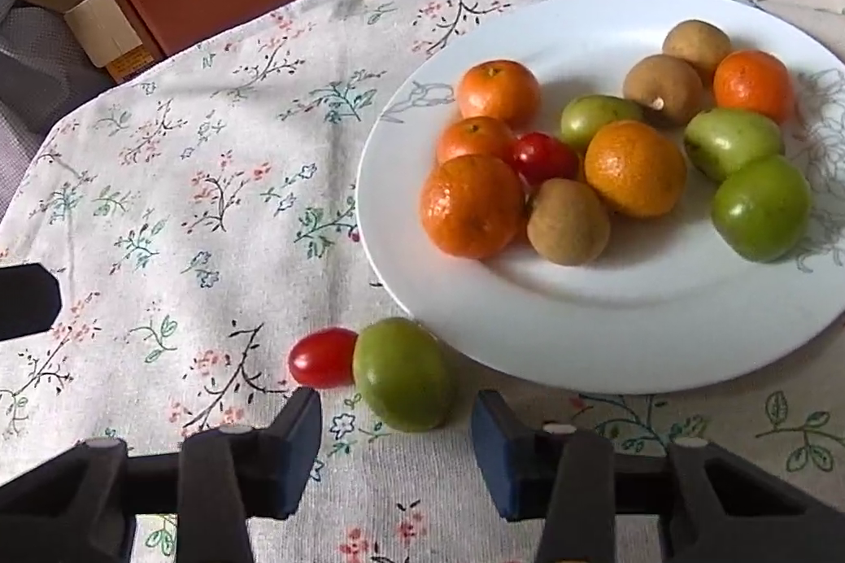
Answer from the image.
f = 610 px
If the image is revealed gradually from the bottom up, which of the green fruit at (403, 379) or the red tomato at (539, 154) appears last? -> the red tomato
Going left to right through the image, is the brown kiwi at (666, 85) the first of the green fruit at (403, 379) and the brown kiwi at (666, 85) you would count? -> no
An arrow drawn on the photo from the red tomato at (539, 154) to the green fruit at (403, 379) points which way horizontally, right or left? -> left
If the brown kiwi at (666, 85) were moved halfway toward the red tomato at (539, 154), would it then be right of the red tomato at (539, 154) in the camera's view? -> yes
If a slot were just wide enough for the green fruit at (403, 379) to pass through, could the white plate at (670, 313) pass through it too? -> no
